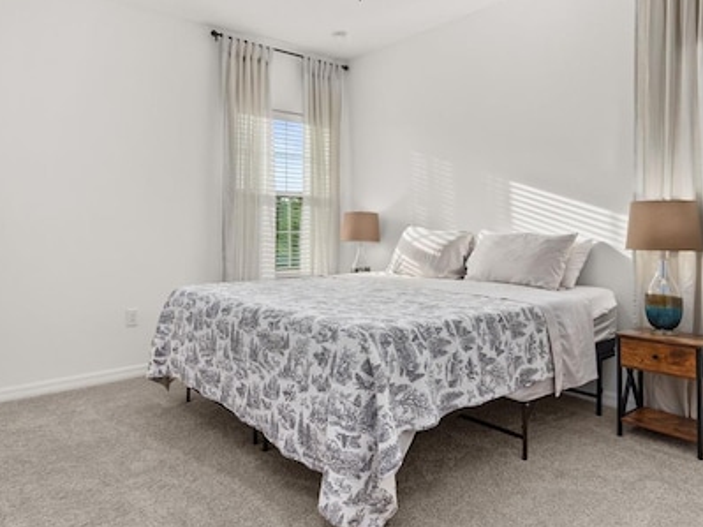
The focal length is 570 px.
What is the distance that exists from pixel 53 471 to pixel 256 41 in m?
3.64

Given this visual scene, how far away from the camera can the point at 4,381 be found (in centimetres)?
378

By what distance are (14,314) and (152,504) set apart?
2135mm

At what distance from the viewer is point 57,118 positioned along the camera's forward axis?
154 inches

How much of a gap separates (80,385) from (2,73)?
2.13 m

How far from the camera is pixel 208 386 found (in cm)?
298

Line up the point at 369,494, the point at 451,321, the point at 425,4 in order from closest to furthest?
the point at 369,494 → the point at 451,321 → the point at 425,4

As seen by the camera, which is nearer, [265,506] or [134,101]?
[265,506]

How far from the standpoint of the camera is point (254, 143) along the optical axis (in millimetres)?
4817

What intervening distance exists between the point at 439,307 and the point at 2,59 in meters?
3.23

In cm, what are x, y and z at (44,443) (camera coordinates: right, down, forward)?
(-154, 90, 299)

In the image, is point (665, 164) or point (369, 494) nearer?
point (369, 494)

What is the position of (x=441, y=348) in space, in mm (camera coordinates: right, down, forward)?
(371, 343, 2359)

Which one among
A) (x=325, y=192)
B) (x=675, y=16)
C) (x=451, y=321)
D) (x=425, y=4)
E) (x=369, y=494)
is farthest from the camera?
(x=325, y=192)

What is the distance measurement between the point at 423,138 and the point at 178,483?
3.28 meters

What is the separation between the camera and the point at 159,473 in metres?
2.61

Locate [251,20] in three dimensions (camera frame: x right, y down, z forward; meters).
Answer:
(-0.80, -1.94, 4.46)

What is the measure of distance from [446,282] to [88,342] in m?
2.54

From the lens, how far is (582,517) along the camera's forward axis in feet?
7.15

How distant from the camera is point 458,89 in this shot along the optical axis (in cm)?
442

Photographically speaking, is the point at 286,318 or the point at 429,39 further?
the point at 429,39

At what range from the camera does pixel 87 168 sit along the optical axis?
160 inches

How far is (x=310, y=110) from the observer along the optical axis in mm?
5209
